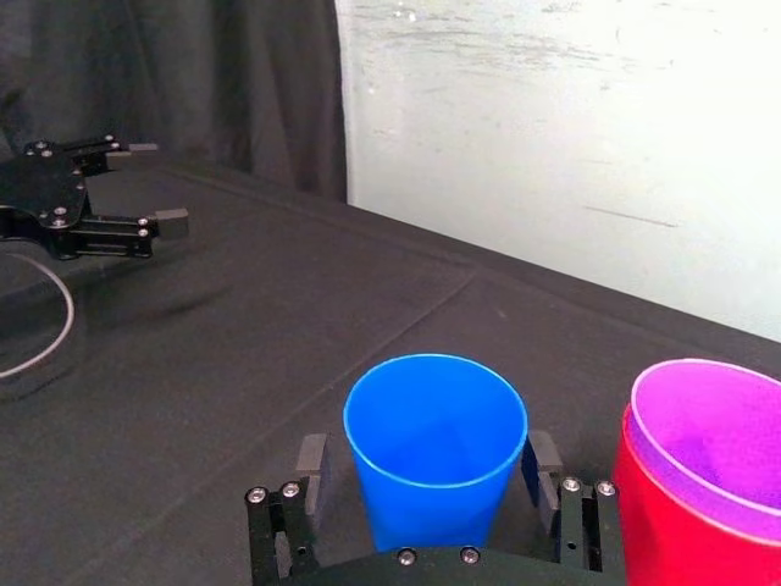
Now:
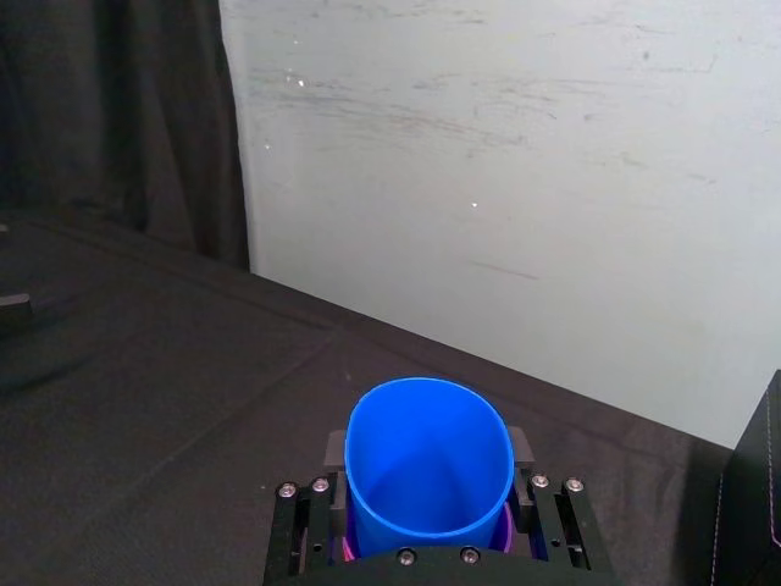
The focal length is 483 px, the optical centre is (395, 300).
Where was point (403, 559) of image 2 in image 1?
on the gripper
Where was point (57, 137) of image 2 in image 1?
[173, 82]
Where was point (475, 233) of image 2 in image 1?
[604, 176]
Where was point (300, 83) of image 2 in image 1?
[411, 17]
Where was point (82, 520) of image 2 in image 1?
[255, 440]
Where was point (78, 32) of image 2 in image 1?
out of view
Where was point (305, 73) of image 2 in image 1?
[417, 6]
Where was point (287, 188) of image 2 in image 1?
[390, 135]
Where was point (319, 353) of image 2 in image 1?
[463, 289]
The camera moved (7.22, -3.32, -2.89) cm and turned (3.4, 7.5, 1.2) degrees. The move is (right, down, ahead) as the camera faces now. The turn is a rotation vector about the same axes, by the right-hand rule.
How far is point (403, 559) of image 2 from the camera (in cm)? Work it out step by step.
Same point in image 1: it moves with the camera, so can't triangulate
Depth ≈ 11.6 cm
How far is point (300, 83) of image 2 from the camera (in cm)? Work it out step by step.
Same point in image 1: (411, 17)
Lens distortion: small
With the camera's turn undone = (411, 17) rotated by (-3.4, -7.5, -1.2) degrees = (343, 53)
Shift in x = 343 - 300 = 43 px
Pixels from centre = 343 - 395 = -52 px
Depth = (focal length * move right - pixels from centre * move ahead) / shift = (483 * 7.22 - (-52) * (-2.89)) / 43 = (3487.26 - 150.28) / 43 = 3336.98 / 43 = 77.6 cm
